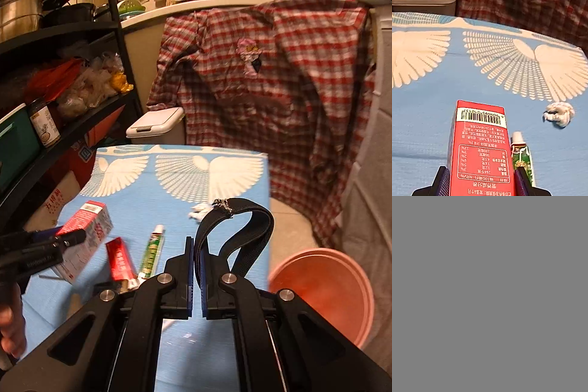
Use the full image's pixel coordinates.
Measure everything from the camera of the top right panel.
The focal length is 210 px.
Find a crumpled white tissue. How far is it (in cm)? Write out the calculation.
Position in the image: (559, 113)
Edge pixels: (554, 124), (564, 101)
Size in pixels = √((564 - 554)² + (124 - 101)²) = 25 px
Actual size ≈ 3.7 cm
Depth = focal length × actual size / size in pixels = 210 × 3.7 / 25 = 31.1 cm
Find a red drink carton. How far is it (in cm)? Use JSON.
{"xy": [482, 187], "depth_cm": 11.0}
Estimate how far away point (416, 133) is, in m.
0.257
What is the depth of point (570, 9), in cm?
54.1
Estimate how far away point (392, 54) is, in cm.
33.0
